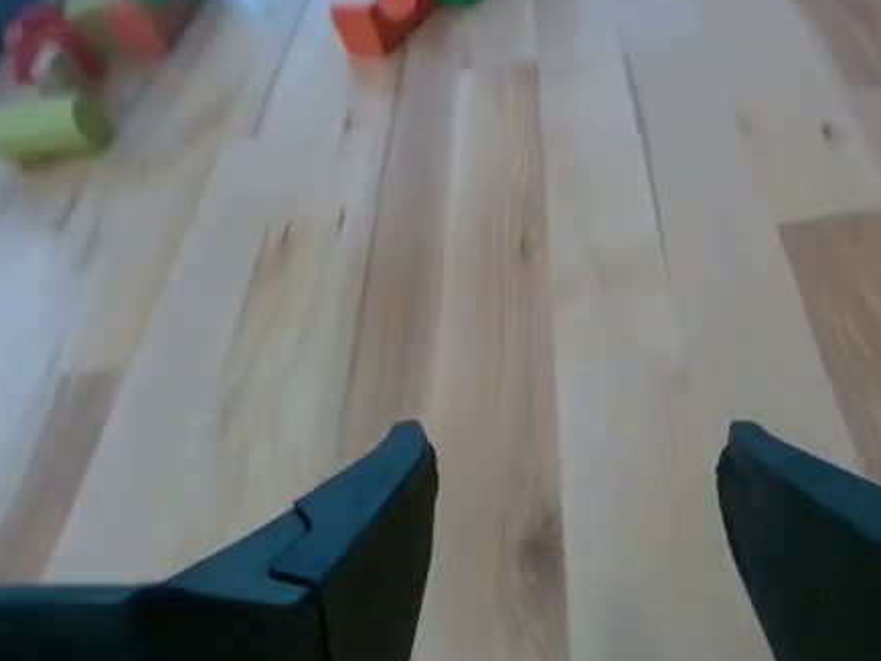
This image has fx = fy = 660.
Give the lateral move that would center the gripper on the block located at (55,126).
0.267 m to the left.
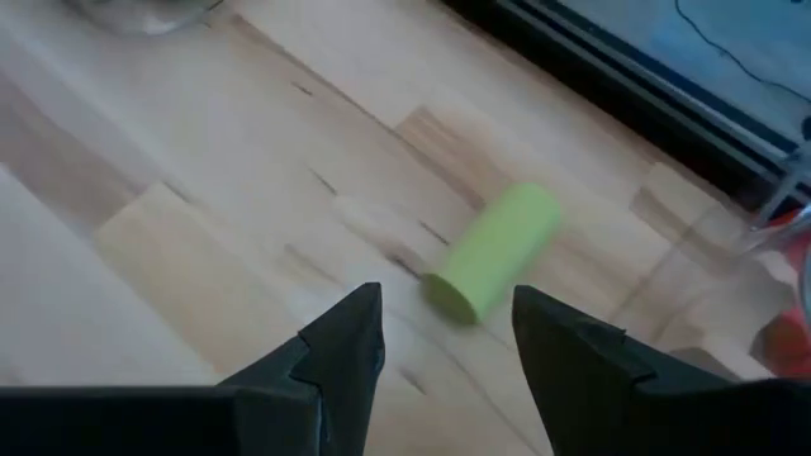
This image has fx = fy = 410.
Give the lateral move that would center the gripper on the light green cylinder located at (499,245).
0.026 m to the right.
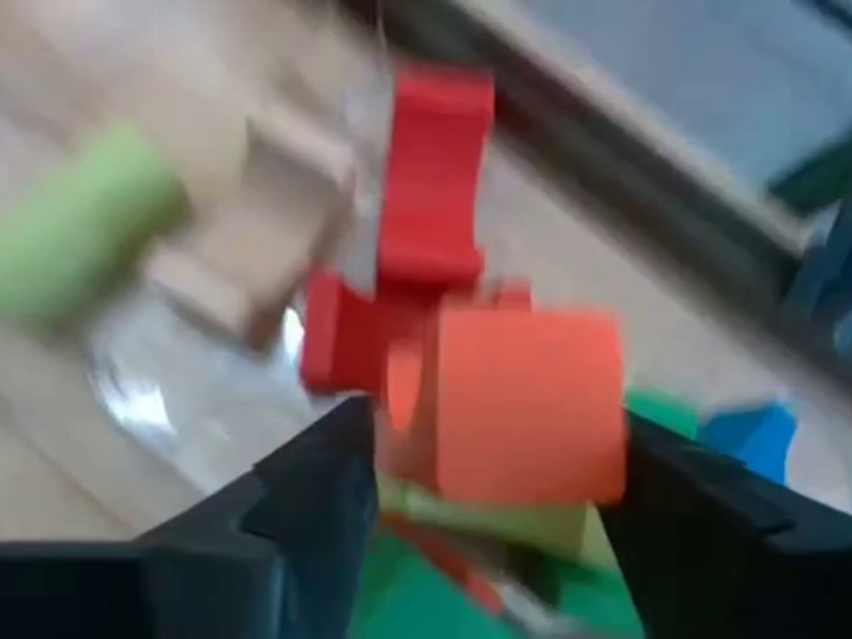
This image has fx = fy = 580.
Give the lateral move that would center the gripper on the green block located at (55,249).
0.109 m to the left.
